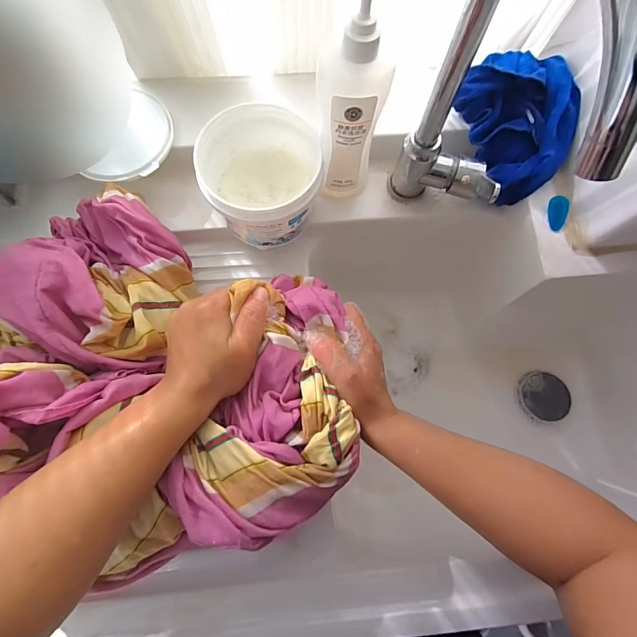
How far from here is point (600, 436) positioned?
558mm

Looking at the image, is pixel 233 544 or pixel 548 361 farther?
pixel 548 361

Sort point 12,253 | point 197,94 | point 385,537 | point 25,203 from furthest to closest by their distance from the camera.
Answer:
point 385,537 > point 197,94 > point 25,203 > point 12,253

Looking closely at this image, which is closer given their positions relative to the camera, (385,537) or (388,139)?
(388,139)

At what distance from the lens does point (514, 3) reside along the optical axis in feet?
1.39

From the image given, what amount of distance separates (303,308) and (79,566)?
231mm

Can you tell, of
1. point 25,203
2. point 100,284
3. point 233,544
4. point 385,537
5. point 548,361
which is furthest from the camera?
point 548,361

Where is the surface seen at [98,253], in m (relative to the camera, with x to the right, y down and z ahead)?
(-0.230, -0.068, 0.392)

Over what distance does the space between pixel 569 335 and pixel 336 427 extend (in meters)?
0.50

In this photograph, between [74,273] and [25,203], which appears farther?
[25,203]

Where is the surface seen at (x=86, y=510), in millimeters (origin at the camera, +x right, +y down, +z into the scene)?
(-143, 119, 232)

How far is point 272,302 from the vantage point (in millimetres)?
320

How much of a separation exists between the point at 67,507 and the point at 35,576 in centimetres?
3.5

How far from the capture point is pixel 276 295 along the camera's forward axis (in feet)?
1.06

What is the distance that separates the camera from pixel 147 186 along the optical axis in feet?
1.48

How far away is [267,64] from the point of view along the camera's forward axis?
0.45 metres

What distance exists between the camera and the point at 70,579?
0.23 meters

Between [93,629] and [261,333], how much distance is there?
1.073ft

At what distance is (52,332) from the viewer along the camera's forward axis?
31.5 centimetres

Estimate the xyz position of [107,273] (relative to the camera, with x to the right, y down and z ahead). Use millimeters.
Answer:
(-210, -45, 373)

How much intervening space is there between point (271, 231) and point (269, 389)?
178 mm

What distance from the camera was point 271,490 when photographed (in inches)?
11.03

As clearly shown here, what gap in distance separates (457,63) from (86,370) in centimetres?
41.5
